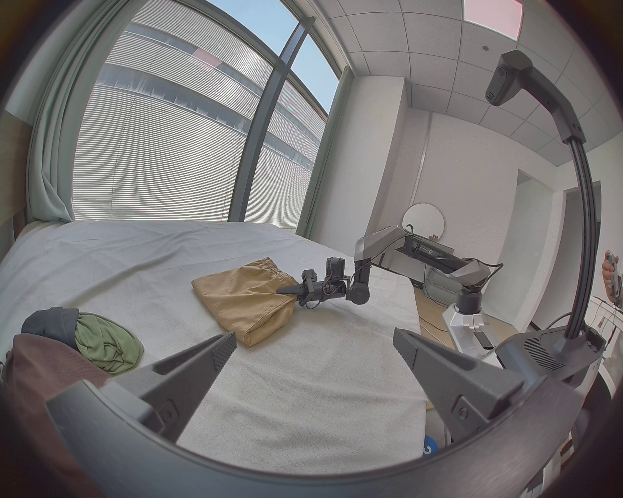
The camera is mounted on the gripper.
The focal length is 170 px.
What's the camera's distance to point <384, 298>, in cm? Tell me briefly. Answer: The distance from the camera to point <384, 298> is 69.8 centimeters.
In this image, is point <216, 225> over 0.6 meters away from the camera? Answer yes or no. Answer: yes
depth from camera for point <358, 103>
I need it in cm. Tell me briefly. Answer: The estimated depth of point <358, 103> from the camera is 185.6 centimeters.
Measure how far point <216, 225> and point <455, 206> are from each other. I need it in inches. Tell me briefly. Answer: The actual distance between point <216, 225> and point <455, 206> is close to 124.5 inches.
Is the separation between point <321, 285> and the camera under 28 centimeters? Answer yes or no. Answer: no
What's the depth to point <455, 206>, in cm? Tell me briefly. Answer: The range from the camera to point <455, 206> is 210.0 centimeters.
